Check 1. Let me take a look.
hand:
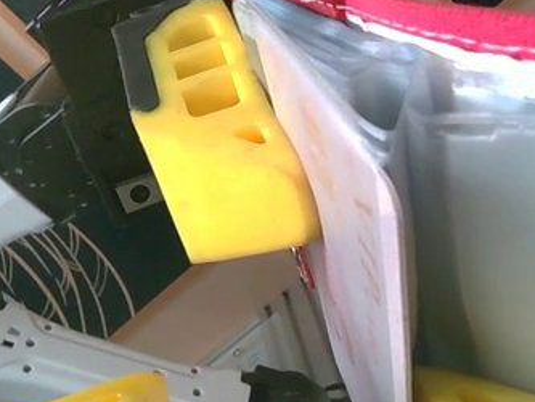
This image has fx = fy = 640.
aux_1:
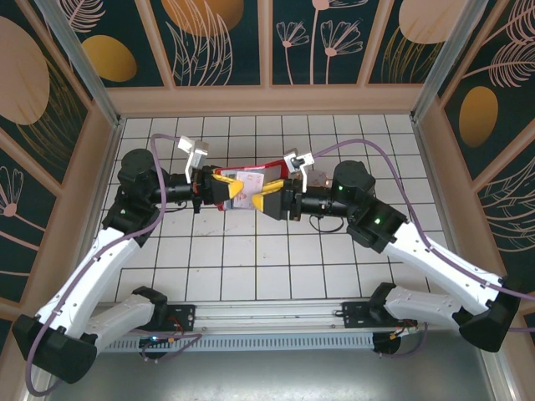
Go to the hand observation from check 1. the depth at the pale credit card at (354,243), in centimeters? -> 8.1 centimetres
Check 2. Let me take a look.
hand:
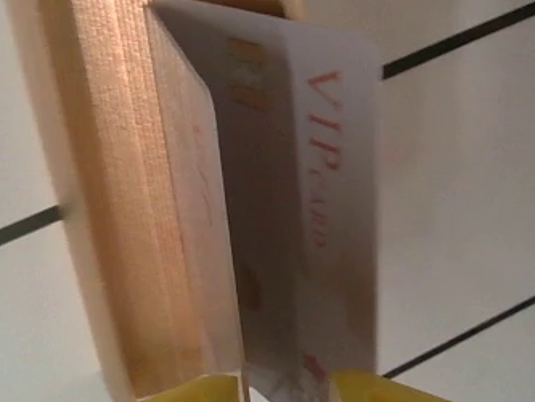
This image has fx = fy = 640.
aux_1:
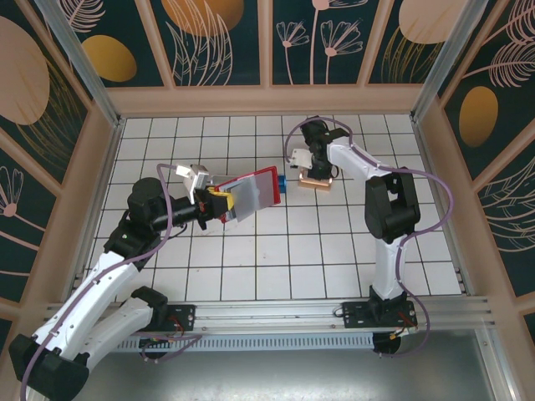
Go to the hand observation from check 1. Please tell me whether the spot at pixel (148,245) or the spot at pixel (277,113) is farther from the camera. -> the spot at pixel (148,245)
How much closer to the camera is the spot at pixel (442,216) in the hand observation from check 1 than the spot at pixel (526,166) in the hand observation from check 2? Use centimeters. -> 11.3 centimetres
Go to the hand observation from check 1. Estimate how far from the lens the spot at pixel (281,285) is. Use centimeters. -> 80.9 centimetres
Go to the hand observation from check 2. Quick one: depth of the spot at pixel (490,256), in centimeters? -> 19.6 centimetres
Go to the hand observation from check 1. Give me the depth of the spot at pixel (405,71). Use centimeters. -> 7.2 centimetres
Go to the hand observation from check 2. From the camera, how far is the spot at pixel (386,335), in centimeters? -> 19.6 centimetres
